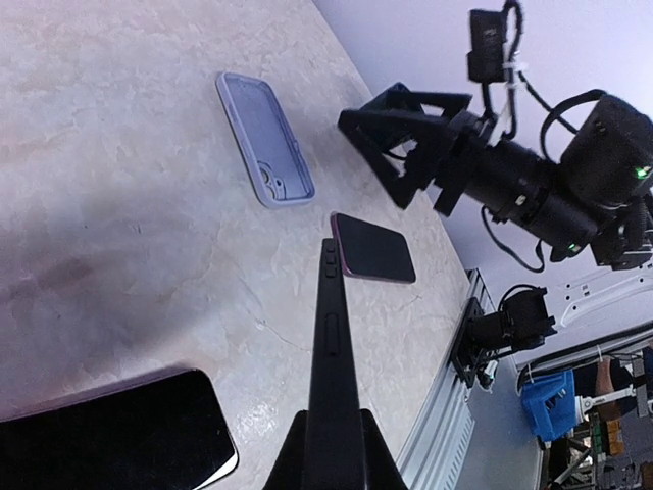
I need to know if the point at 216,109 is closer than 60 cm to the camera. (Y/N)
Y
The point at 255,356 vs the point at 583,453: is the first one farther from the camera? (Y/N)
N
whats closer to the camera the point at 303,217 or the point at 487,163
the point at 487,163
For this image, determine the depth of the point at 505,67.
19.6 cm
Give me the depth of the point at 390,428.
32.9 cm
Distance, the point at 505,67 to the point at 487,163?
6.9 cm
